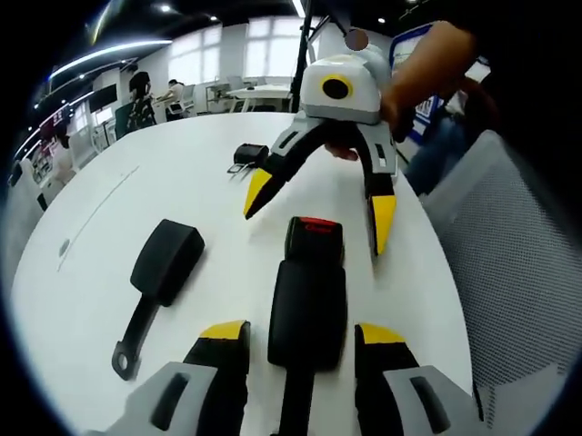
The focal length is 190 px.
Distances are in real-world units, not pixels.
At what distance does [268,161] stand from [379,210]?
0.114m

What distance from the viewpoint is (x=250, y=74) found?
2.697 metres

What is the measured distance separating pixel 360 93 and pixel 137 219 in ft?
0.971

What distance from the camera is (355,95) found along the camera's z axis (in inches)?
5.21

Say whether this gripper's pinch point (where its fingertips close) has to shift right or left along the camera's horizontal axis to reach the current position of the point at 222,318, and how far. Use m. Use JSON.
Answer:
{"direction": "left", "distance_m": 0.064}

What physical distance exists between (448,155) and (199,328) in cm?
90.2

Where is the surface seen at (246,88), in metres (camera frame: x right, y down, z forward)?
(-0.583, -1.577, 1.604)

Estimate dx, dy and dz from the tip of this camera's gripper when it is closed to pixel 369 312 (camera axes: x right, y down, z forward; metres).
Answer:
(0.053, 0.007, 0.027)

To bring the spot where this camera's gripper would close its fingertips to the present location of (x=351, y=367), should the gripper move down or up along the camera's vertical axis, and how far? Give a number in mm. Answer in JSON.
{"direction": "down", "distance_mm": 39}

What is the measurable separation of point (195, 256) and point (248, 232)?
0.059 metres

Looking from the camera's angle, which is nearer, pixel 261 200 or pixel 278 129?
pixel 261 200

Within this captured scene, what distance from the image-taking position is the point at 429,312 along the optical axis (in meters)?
0.141

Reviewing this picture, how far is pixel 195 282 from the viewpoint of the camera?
14.7 centimetres

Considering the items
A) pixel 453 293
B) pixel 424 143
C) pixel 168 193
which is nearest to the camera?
pixel 453 293

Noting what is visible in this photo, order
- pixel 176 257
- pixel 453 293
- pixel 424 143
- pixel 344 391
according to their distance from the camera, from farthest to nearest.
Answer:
1. pixel 424 143
2. pixel 453 293
3. pixel 176 257
4. pixel 344 391

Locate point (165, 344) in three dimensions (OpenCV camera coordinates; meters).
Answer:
(-0.106, 0.087, 0.105)

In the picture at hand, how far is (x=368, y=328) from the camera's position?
9.8 centimetres

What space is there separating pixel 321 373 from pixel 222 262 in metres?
0.125

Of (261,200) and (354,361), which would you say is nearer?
(354,361)

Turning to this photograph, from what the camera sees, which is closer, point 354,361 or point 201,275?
point 354,361

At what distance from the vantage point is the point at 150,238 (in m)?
0.138

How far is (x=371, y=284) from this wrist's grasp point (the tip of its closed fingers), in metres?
0.076

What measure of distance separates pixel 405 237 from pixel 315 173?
15.9 centimetres

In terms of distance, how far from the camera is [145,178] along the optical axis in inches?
10.21

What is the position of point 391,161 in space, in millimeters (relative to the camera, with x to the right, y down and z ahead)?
(84, -67, 155)

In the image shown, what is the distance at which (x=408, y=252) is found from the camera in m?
0.190

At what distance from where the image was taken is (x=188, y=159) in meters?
0.304
